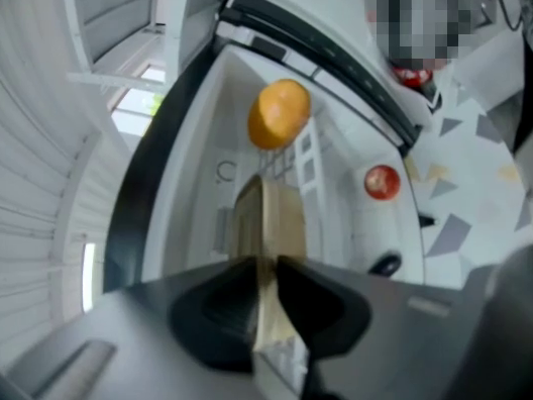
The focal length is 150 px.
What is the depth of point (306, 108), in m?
0.15
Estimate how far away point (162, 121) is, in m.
0.08
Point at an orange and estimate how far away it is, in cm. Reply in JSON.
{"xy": [280, 112], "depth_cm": 14.7}
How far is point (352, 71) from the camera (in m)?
0.16
